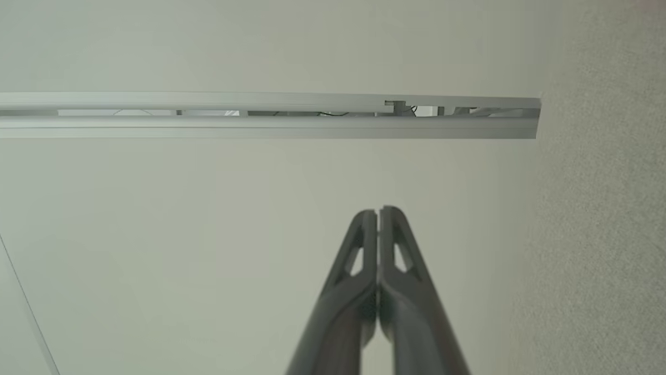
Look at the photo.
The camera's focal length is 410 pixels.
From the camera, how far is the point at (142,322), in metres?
Roughly 0.801 m.
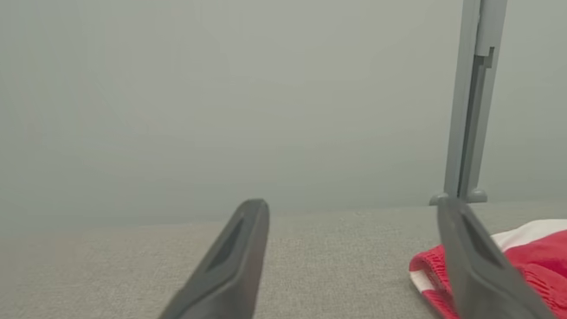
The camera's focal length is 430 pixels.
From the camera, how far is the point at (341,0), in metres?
Roughly 0.595 m.
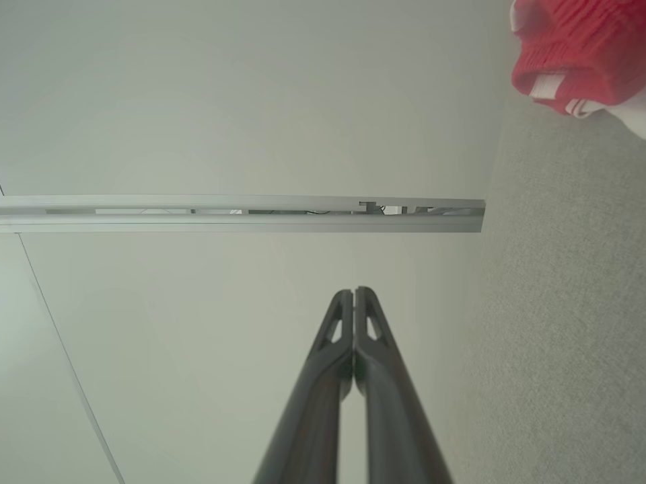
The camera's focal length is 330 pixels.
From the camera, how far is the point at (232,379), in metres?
Roughly 0.771 m.
